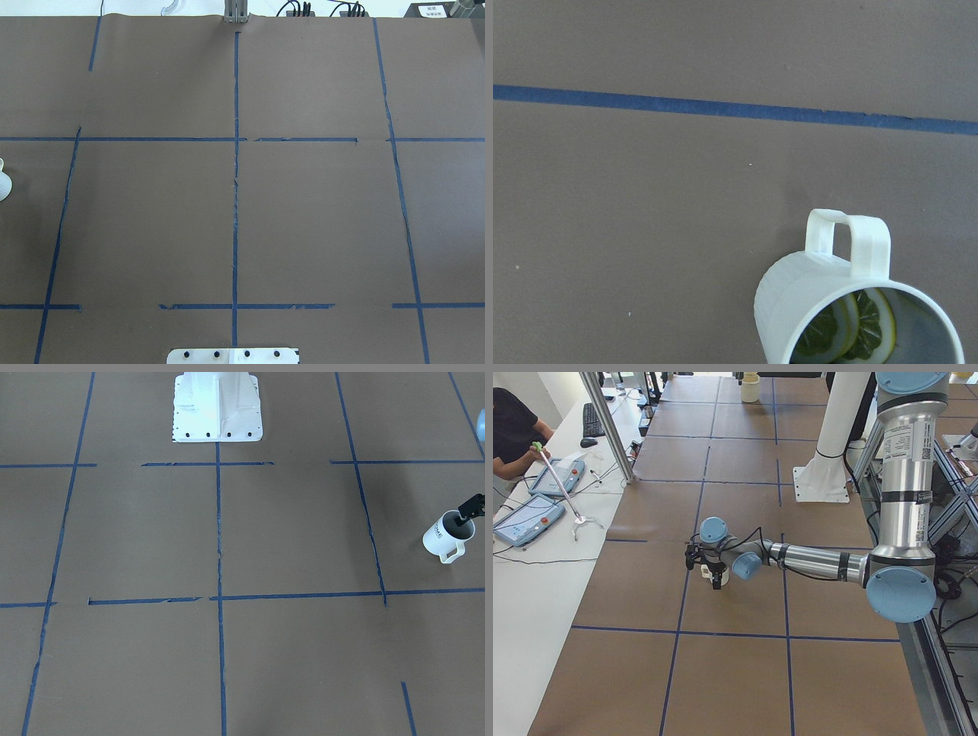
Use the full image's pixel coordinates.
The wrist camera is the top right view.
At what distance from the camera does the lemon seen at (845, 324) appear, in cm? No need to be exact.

21 centimeters

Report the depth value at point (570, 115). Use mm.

231 millimeters

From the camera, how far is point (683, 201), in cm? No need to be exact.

24 centimeters

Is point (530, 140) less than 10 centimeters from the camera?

no

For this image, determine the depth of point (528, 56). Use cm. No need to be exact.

23 centimeters

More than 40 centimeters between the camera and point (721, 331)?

no

